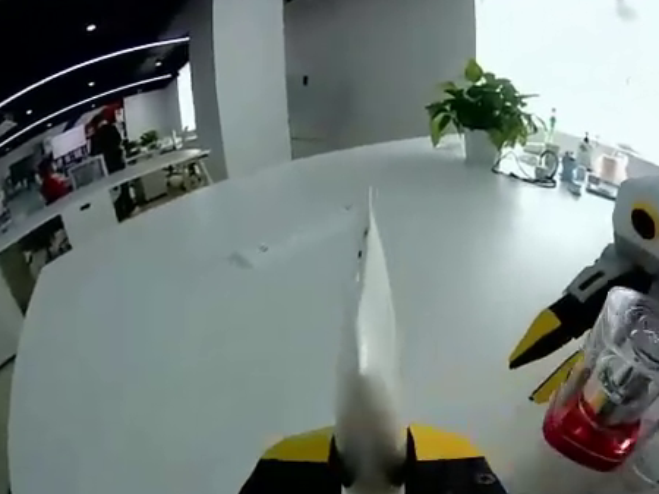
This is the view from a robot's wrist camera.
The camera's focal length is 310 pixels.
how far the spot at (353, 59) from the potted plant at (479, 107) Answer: 2.22 m.
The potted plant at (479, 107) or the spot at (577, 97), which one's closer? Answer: The potted plant at (479, 107).
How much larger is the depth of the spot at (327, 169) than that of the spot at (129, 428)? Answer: 0.74 m.
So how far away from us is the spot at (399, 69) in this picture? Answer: 2.34 m.
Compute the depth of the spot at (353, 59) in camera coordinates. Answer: 2.59 m.
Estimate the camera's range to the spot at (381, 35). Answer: 2.30 m.
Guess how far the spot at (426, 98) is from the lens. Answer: 2.28 m.
